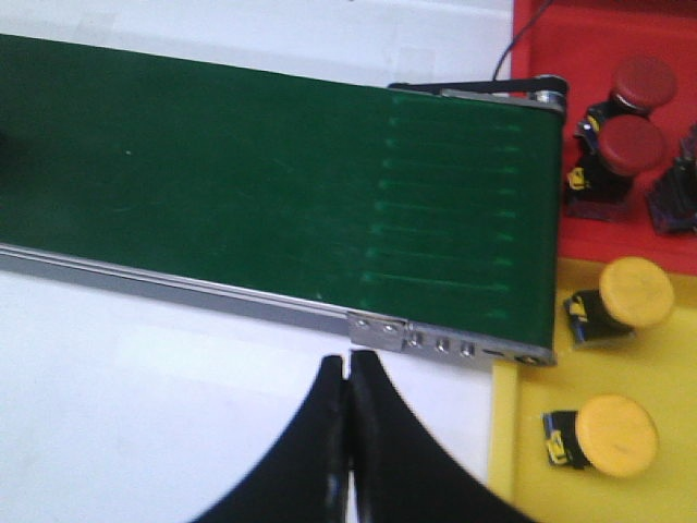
### Which is at less depth: the yellow button near <615, 430> or the green conveyor belt near <352, 196>?
yellow button

### Ignore everything else; how wide is the yellow button near <615, 430> in centimetres?
3.7

### Give an estimate of the distance between the green conveyor belt near <352, 196> and the yellow tray near <649, 367>. Give it in centimetres.
22.0

### For my depth test, please say which of the yellow tray near <649, 367> and the red tray near <579, 38> is the farther object.
red tray

